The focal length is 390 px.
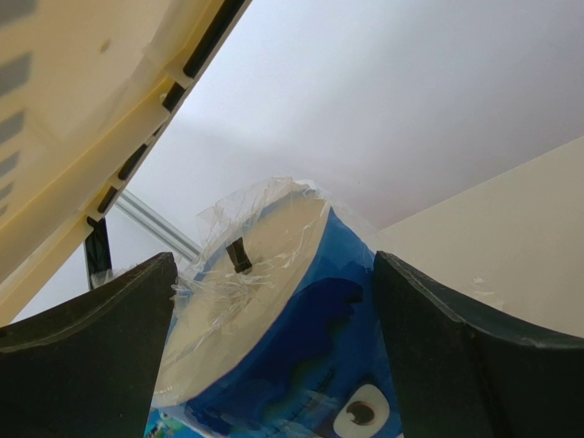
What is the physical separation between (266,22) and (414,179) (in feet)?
0.832

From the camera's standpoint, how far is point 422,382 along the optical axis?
0.099m

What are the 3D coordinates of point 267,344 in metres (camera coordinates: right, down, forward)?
(-0.008, 0.039, 0.121)

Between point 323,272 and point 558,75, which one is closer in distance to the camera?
point 323,272

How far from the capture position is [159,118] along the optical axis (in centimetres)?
27.8

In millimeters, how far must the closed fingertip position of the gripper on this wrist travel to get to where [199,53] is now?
165

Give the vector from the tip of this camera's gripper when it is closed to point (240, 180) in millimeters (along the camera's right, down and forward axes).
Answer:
(-74, -77, 469)

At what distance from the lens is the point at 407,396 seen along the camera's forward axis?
0.110 m

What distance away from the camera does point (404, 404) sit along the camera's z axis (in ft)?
0.368

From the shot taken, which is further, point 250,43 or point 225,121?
point 225,121

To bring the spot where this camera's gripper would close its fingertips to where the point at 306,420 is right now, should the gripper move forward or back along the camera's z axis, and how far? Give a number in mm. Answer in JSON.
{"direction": "back", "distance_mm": 20}

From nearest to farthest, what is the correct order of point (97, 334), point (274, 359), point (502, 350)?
point (502, 350), point (97, 334), point (274, 359)

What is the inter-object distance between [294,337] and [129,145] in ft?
0.640

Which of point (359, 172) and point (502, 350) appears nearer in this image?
point (502, 350)

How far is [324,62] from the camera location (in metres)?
0.425

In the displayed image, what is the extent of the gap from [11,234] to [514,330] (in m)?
0.215

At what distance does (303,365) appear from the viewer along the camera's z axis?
12.6cm

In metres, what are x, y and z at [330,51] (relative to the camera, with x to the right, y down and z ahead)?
(0.040, -0.177, 0.413)

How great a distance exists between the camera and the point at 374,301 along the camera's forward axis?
137 mm

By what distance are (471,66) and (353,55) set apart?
4.47 inches

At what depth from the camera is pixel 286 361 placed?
124 millimetres

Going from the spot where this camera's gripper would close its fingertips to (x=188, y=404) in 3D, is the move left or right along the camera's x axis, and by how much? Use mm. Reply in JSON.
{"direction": "left", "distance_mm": 25}

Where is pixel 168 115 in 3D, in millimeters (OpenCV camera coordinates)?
(-91, -76, 284)

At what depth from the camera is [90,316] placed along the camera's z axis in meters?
0.085

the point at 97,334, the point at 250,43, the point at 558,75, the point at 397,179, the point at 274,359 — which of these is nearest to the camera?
the point at 97,334

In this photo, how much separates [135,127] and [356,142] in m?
0.292

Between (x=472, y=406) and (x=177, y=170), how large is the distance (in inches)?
25.08
